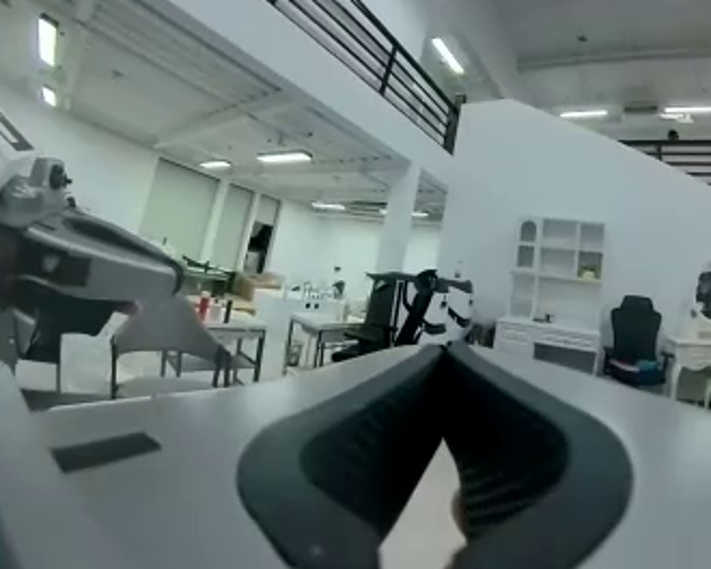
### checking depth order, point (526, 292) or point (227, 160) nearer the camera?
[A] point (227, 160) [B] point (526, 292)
B

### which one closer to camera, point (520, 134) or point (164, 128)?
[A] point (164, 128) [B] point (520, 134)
B

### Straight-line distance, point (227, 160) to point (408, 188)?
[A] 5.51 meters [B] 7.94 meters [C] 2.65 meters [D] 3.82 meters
D

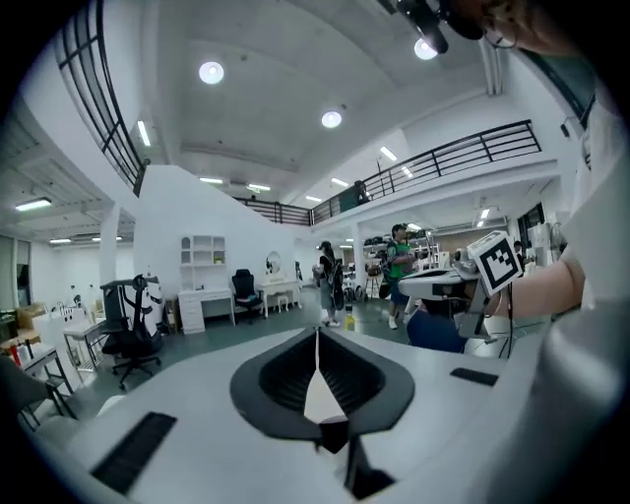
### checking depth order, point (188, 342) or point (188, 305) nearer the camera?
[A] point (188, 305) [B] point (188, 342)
B

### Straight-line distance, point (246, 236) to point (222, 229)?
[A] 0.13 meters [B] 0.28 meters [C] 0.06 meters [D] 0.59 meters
D

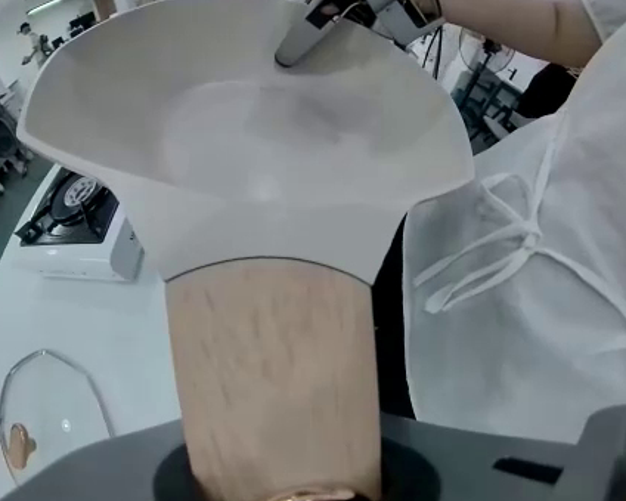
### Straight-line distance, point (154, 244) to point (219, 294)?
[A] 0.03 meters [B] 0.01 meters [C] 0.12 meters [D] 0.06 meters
D

